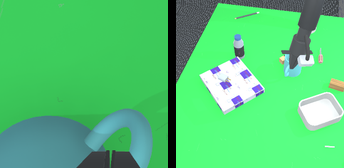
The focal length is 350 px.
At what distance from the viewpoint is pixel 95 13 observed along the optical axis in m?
0.20

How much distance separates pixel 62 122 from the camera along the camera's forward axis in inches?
8.37

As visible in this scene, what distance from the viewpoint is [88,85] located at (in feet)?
0.70

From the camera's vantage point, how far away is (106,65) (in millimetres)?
210

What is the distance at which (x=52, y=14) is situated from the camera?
0.649 ft
